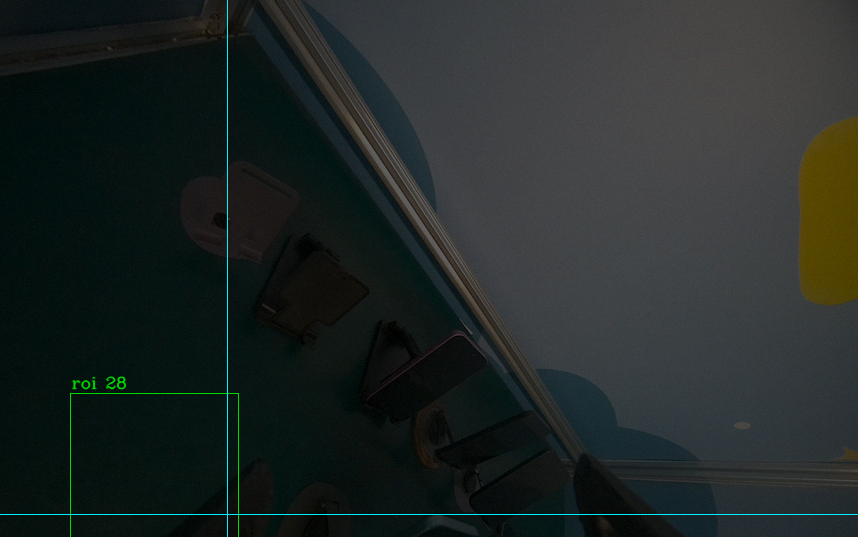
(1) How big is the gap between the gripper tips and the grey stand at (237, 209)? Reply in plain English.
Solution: Approximately 260 mm.
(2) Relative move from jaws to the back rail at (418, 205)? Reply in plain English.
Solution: Roughly 1 mm to the left, 2 mm up and 395 mm forward.
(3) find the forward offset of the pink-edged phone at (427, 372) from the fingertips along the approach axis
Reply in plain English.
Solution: Roughly 219 mm.
